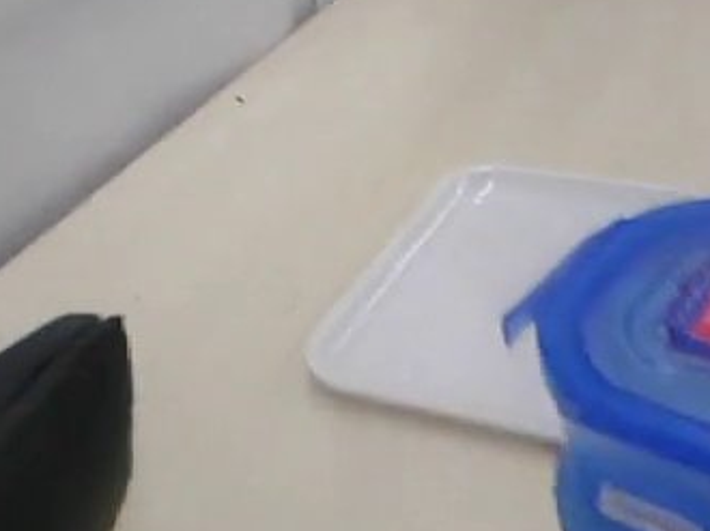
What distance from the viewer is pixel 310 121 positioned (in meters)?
0.673

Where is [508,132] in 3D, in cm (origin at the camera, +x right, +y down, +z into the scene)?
(9.2, -7.9, 62.3)

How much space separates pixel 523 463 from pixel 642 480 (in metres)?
0.228

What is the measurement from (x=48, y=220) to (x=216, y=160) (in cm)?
10.0

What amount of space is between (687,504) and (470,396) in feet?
0.867

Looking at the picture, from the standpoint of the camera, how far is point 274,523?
1.309ft

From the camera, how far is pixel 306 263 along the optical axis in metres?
0.537

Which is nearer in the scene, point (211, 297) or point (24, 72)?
point (211, 297)

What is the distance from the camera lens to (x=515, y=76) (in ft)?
2.256

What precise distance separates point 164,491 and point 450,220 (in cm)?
20.5

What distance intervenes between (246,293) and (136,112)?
0.706 ft

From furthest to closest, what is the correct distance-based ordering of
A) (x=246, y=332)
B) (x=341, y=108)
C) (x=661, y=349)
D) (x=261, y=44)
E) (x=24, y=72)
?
(x=261, y=44) > (x=341, y=108) > (x=24, y=72) > (x=246, y=332) > (x=661, y=349)

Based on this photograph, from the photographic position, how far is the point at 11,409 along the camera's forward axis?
93 mm

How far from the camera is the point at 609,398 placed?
184 millimetres

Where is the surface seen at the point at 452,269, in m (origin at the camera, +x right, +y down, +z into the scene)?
(0.047, 0.002, 0.510)

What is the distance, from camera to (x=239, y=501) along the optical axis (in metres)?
0.411

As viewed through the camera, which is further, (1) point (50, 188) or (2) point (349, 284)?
(1) point (50, 188)

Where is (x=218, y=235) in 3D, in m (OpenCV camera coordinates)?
(-0.072, -0.017, 0.573)

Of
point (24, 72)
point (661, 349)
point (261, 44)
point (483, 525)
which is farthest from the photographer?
point (261, 44)

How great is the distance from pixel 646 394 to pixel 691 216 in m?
0.054

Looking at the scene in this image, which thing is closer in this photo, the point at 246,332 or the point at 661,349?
the point at 661,349

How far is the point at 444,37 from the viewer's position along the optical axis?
0.761 meters

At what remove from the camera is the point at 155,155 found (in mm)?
662
